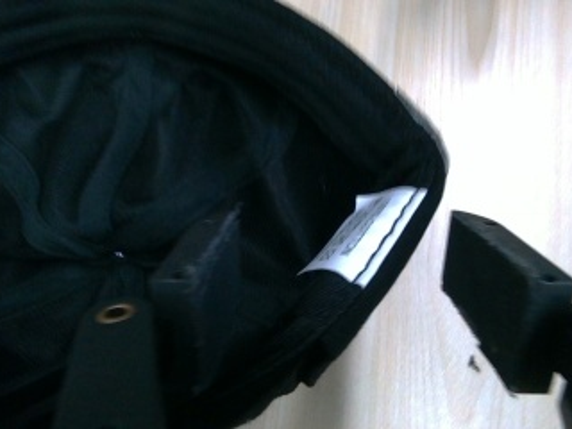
Q: Is the separation between the spot at pixel (451, 376) and the camera under 20 centimetres? Return a boolean.
A: True
Q: Give me the depth of the spot at pixel (13, 294). Round it.
A: 17 centimetres.
Q: If I'm looking through this camera, how far away is the spot at pixel (168, 34)? Round it.
A: 17 centimetres.
Q: How far is the spot at pixel (190, 58) from me, looking through this camera? Round it.
A: 18 centimetres.
